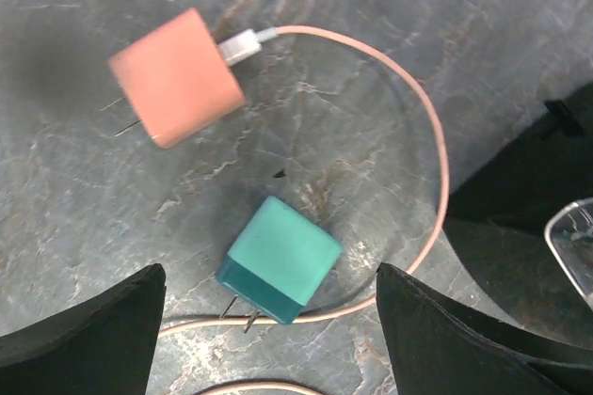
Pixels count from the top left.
Query: If you crop this photo a little at a time from the top edge, which of the pink charger plug located at (176, 77) or the teal cube plug located at (283, 256) gets cut off first?
Result: the pink charger plug
Query: If I exchange the positions of the teal cube plug located at (283, 256) and the pink charger plug located at (176, 77), which way does the pink charger plug located at (176, 77) travel in this photo, right or left?
Result: right
Query: If the photo were rotated 90 degrees clockwise, would the teal cube plug located at (283, 256) appear above or below the pink charger plug located at (176, 77)?
Result: below
